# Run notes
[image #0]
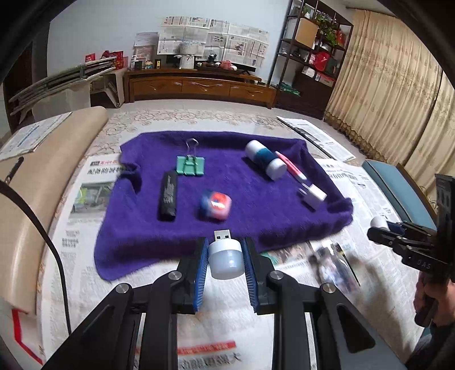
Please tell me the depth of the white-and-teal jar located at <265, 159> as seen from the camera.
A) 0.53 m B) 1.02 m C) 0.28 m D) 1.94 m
C) 0.28 m
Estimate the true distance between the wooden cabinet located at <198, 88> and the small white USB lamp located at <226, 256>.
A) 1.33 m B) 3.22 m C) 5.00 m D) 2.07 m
D) 2.07 m
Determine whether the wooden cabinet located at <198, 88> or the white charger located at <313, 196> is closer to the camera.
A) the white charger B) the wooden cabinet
A) the white charger
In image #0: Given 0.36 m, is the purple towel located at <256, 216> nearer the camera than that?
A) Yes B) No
A) Yes
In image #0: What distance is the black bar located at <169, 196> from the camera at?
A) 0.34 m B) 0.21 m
B) 0.21 m
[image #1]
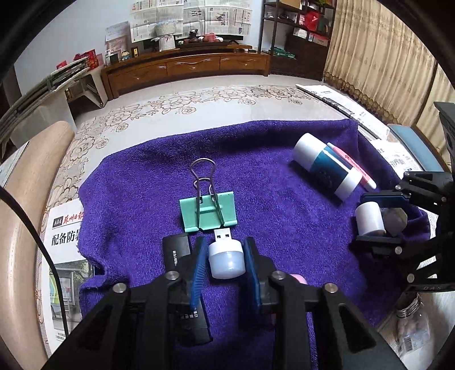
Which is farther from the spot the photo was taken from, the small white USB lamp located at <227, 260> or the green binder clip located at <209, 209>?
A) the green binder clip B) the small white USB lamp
A) the green binder clip
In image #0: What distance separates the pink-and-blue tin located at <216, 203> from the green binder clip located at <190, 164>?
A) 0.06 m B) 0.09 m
B) 0.09 m
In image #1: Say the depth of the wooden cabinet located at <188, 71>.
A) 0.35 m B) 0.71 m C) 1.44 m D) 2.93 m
C) 1.44 m
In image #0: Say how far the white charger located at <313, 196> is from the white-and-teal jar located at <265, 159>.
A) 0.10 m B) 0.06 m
A) 0.10 m
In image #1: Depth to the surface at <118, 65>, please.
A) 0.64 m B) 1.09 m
B) 1.09 m
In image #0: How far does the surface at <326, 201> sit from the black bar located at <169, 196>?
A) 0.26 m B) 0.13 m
A) 0.26 m
